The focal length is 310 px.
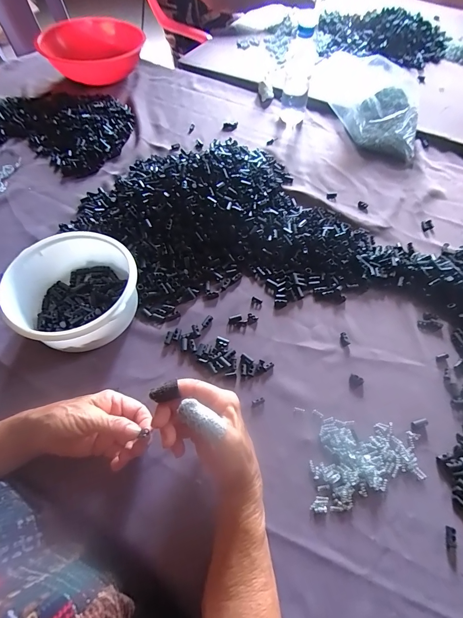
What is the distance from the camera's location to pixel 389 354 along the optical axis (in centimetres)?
44.4

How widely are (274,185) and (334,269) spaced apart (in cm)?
20.6

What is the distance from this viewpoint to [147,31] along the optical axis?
1.038 meters

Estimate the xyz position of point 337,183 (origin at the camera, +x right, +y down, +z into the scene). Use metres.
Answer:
(0.211, -0.248, 0.623)

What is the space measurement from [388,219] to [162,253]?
0.411m

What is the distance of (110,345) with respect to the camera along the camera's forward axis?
433 millimetres

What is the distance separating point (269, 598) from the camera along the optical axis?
0.273m

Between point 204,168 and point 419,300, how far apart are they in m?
0.398

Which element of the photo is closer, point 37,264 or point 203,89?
point 37,264

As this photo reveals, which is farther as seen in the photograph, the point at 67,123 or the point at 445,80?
the point at 445,80

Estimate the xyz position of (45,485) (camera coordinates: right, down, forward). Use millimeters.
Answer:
(-205, 194, 345)

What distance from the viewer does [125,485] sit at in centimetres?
36.1

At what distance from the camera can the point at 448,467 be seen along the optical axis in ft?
1.196

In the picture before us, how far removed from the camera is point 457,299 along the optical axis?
18.42 inches

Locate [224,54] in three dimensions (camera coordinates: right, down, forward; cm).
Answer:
(-1.8, -70.5, 86.9)

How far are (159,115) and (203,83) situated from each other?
18.5cm

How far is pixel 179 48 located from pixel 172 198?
851 millimetres

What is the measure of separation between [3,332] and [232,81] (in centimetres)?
78.7

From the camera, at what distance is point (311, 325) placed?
463 millimetres

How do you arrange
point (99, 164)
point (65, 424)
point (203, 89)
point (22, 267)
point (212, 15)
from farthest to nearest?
point (212, 15)
point (203, 89)
point (99, 164)
point (22, 267)
point (65, 424)

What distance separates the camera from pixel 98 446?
354mm

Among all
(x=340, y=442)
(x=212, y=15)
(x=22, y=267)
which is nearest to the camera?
(x=340, y=442)

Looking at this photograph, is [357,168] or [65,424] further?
[357,168]
